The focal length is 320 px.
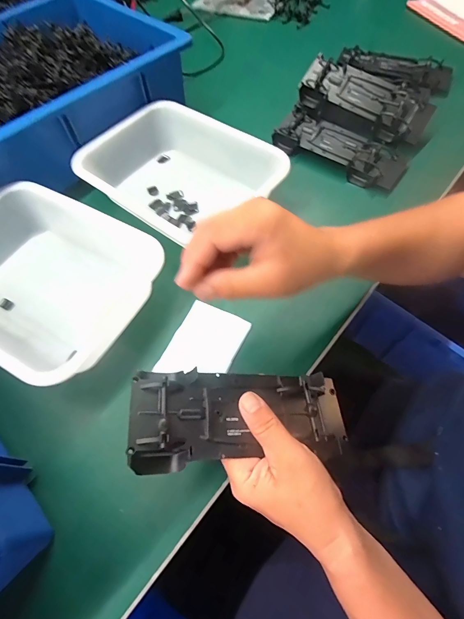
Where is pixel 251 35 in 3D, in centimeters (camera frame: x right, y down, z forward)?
(4.3, -61.3, 71.7)

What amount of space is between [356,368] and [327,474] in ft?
1.271

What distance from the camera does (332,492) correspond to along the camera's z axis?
231mm

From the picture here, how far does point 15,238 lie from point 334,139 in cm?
47.3

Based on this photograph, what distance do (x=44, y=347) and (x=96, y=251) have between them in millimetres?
134

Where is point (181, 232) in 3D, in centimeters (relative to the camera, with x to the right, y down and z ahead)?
(-6.8, -10.3, 42.9)

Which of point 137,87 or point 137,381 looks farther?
point 137,87

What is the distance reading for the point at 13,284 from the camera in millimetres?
405

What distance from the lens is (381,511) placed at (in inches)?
15.24

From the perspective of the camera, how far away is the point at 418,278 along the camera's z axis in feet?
1.056

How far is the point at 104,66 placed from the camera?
0.455m

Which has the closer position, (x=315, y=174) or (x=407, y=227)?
(x=407, y=227)

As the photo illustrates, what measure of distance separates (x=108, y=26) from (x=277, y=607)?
0.990m

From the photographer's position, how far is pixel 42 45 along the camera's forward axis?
469 mm

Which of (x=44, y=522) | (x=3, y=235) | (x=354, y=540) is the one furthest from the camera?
(x=3, y=235)

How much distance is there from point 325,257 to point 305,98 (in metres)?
0.406

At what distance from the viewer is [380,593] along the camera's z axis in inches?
8.48

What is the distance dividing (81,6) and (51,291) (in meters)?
0.566

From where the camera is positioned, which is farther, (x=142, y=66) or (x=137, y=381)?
(x=142, y=66)

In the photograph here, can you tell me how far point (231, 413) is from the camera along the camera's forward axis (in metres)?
0.264

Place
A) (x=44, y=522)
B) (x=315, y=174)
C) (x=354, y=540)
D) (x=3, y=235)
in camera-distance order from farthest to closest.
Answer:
(x=315, y=174) → (x=3, y=235) → (x=44, y=522) → (x=354, y=540)

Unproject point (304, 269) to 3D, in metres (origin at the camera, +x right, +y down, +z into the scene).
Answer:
(0.052, -0.029, 0.229)

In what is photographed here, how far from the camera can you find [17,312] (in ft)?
1.257
